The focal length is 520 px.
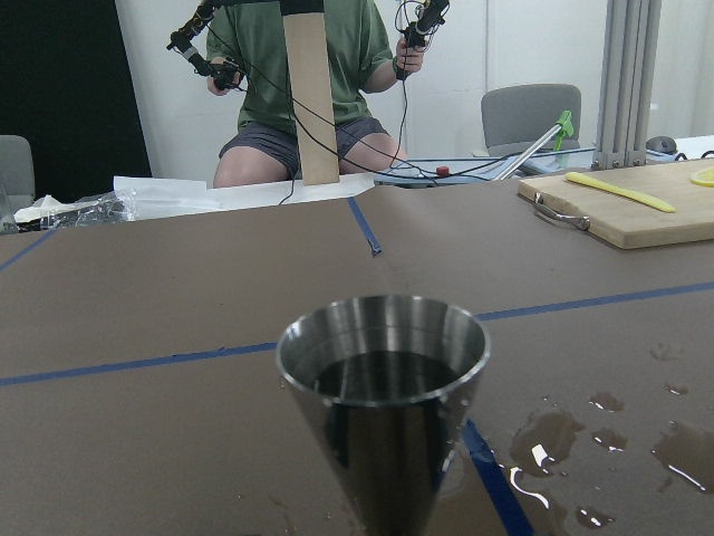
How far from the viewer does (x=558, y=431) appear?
25.5cm

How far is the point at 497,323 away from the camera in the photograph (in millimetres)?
362

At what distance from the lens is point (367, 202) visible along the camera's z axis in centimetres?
69.2

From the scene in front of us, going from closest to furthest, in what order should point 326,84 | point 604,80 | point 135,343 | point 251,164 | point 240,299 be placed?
point 135,343
point 240,299
point 604,80
point 326,84
point 251,164

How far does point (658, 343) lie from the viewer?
0.32m

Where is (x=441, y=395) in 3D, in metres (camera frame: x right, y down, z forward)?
(0.023, 0.035, 0.146)

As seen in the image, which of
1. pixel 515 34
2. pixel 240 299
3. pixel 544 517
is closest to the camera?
pixel 544 517

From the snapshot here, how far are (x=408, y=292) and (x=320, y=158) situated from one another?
0.93 m

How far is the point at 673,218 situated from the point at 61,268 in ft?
2.01

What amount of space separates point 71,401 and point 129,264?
0.25 metres

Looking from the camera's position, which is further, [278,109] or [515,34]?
[515,34]

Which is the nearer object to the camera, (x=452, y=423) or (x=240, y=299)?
(x=452, y=423)

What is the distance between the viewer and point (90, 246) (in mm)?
618

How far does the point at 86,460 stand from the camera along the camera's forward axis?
0.27 m

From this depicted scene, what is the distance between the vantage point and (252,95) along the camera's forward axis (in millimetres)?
1649

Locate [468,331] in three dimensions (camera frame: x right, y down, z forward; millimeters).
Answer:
(35, 19, 165)

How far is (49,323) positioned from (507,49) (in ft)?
8.56

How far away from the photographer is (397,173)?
4.087 feet

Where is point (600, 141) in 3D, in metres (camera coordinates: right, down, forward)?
(0.341, -0.182, 0.728)

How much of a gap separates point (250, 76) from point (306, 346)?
1.62 meters

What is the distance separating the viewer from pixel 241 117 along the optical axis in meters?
1.69

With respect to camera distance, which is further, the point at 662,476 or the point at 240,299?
the point at 240,299

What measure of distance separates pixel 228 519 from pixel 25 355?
0.806ft
